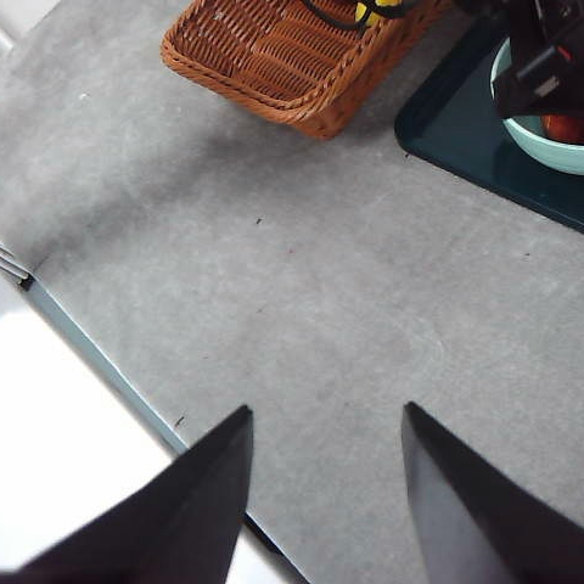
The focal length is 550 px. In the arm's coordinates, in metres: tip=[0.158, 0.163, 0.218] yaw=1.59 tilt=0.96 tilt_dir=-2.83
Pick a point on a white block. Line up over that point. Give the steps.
White block: pixel (37, 439)
Spot straight below the gripper: (470, 532)
Gap right in the picture ≈ -0.302 m
Gap up in the picture ≈ 0.073 m
Picture right, in the arm's axes = (cos(yaw), sin(yaw)) = (cos(1.59), sin(1.59)) = (-0.019, 1.000)
Picture up, in the arm's axes = (-sin(yaw), cos(yaw)) = (-1.000, -0.019)
Move = gap right × picture right + gap up × picture up = -0.302 × (-0.019, 1.000) + 0.073 × (-1.000, -0.019) = (-0.067, -0.303) m
Goal = tip + move = (0.158, 0.163) + (-0.067, -0.303) = (0.091, -0.140) m
Distance to move = √((-0.067)² + (-0.303)²) = 0.310 m
Lined up before the move (within 0.02 m)? 0.310 ≥ 0.02, so no
